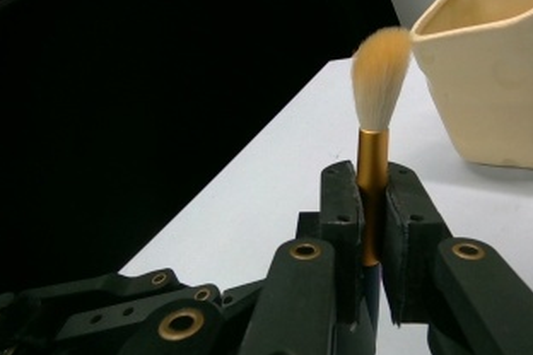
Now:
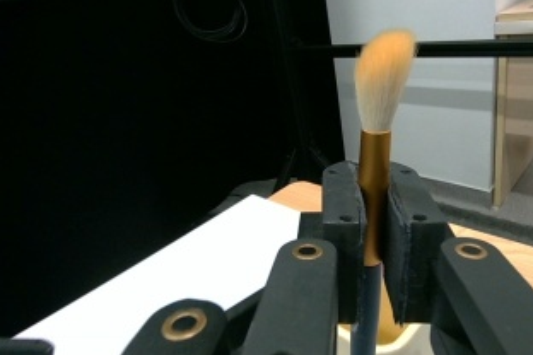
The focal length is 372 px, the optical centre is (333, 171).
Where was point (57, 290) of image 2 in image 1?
hidden
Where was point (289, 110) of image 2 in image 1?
[338, 7]
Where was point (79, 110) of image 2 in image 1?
[152, 67]
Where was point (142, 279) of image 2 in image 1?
[259, 150]
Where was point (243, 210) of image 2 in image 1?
[327, 75]
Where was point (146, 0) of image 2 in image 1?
out of view
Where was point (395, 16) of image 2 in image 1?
out of view
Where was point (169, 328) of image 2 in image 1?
on the gripper
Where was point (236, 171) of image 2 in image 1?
hidden
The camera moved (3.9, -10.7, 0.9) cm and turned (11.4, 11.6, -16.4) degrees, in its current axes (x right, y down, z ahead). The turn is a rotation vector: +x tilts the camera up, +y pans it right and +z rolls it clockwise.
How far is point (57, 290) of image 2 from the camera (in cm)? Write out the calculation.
In image 1: hidden, so can't triangulate
Depth by eye ≈ 115.2 cm
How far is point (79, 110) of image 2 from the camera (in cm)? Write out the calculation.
In image 1: (152, 67)
Lens distortion: small
With the camera's turn undone = (152, 67) rotated by (-11.4, -11.6, 16.4) degrees = (92, 75)
Parallax in y = 75 - 110 = -35 px
Pixels from centre = 75 - 171 = -96 px
Depth = (focal length × move down - pixels from centre × move ahead) / parallax = (372 × (-10.7) - (-96) × 0.9) / (-35) = (-3980.4 - (-86.4)) / (-35) = -3894 / (-35) = 111.3 cm
